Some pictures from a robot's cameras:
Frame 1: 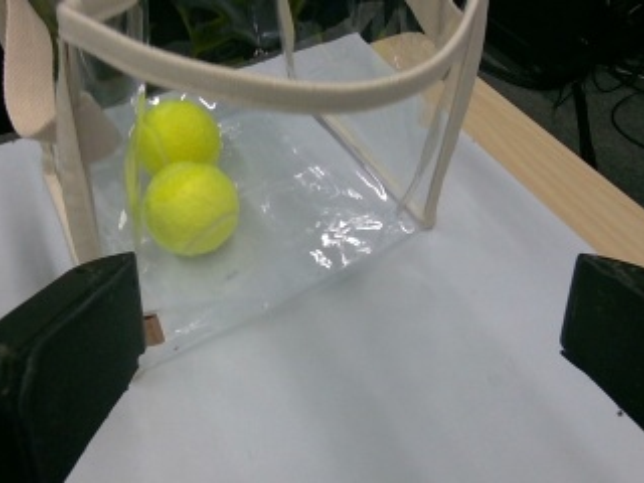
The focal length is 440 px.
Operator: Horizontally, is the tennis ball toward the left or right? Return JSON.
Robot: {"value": "left"}
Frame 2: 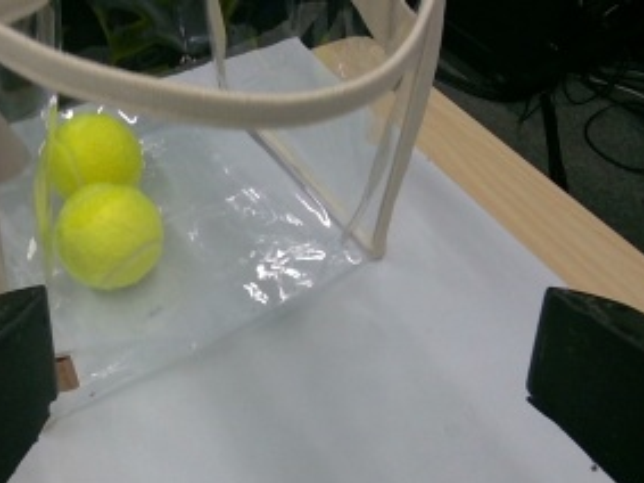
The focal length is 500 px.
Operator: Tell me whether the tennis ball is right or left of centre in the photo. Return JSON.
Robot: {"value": "left"}
